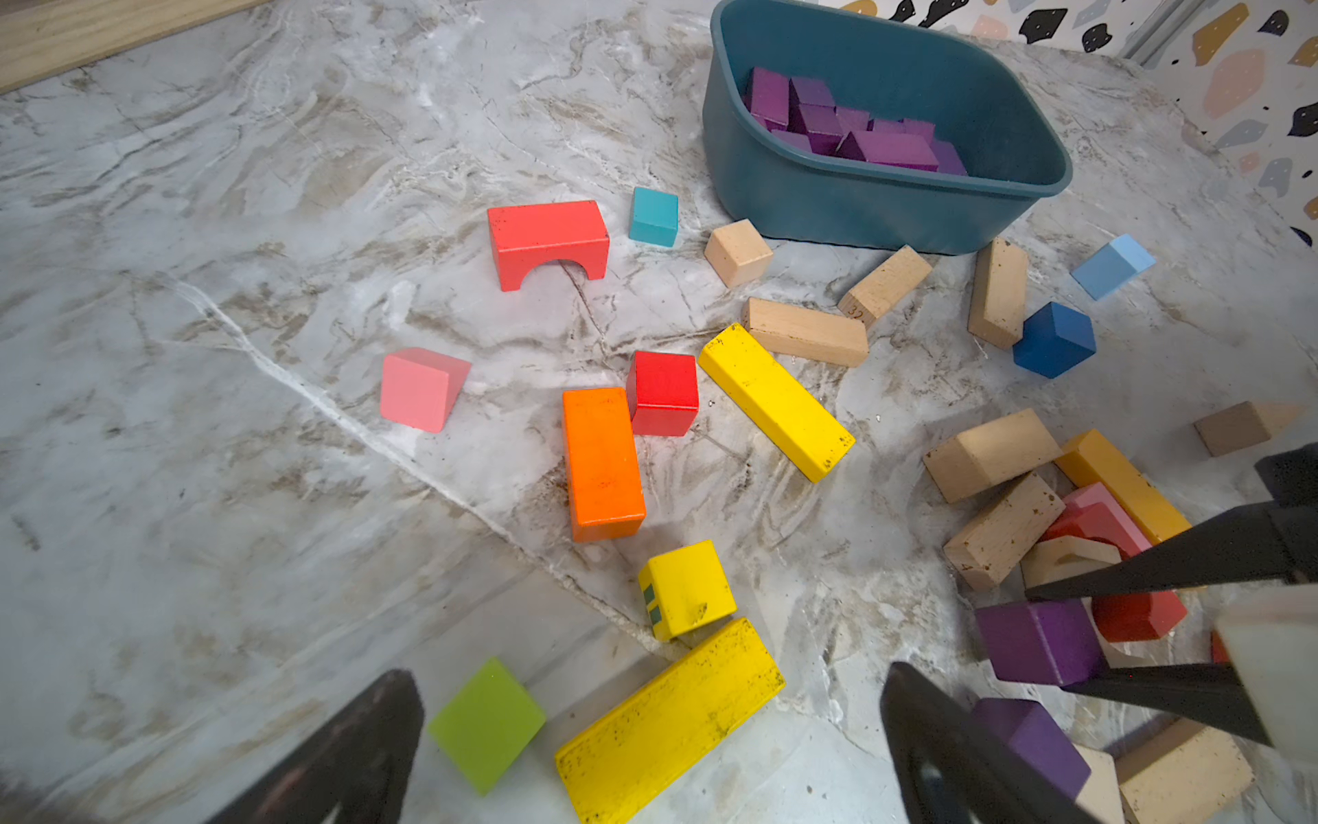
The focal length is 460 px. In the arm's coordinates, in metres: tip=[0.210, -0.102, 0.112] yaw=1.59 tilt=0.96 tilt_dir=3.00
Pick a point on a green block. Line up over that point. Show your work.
Green block: at (487, 725)
Going straight down, the gripper lands at: (597, 683)
Error right in the image ≈ -0.039 m
Error up in the image ≈ -0.011 m
Image right, in the arm's axes = (cos(yaw), sin(yaw)) = (cos(1.59), sin(1.59)) = (-0.019, 1.000)
Image up, in the arm's axes = (-sin(yaw), cos(yaw)) = (-1.000, -0.019)
Move = error right × image right + error up × image up = -0.039 × (-0.019, 1.000) + (-0.011) × (-1.000, -0.019) = (0.012, -0.039) m
Goal = tip + move = (0.210, -0.102) + (0.012, -0.039) = (0.222, -0.141) m
Length of the move = √(0.012² + (-0.039)²) = 0.041 m
Lined up before moving (within 0.02 m)? 0.041 ≥ 0.02, so no
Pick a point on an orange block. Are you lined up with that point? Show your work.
Orange block: at (606, 499)
Going straight down, the gripper lands at: (597, 683)
Error right in the image ≈ -0.003 m
Error up in the image ≈ 0.061 m
Image right, in the arm's axes = (cos(yaw), sin(yaw)) = (cos(1.59), sin(1.59)) = (-0.019, 1.000)
Image up, in the arm's axes = (-sin(yaw), cos(yaw)) = (-1.000, -0.019)
Move = error right × image right + error up × image up = -0.003 × (-0.019, 1.000) + 0.061 × (-1.000, -0.019) = (-0.061, -0.004) m
Goal = tip + move = (0.210, -0.102) + (-0.061, -0.004) = (0.149, -0.106) m
Length of the move = √((-0.061)² + (-0.004)²) = 0.061 m
Lined up (within 0.02 m)? 0.061 ≥ 0.02, so no
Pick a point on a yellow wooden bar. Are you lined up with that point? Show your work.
Yellow wooden bar: at (1091, 461)
Going straight down, the gripper lands at: (597, 683)
Error right in the image ≈ 0.284 m
Error up in the image ≈ 0.106 m
Image right, in the arm's axes = (cos(yaw), sin(yaw)) = (cos(1.59), sin(1.59)) = (-0.019, 1.000)
Image up, in the arm's axes = (-sin(yaw), cos(yaw)) = (-1.000, -0.019)
Move = error right × image right + error up × image up = 0.284 × (-0.019, 1.000) + 0.106 × (-1.000, -0.019) = (-0.111, 0.282) m
Goal = tip + move = (0.210, -0.102) + (-0.111, 0.282) = (0.099, 0.180) m
Length of the move = √((-0.111)² + 0.282²) = 0.303 m
Lined up (within 0.02 m)? 0.303 ≥ 0.02, so no
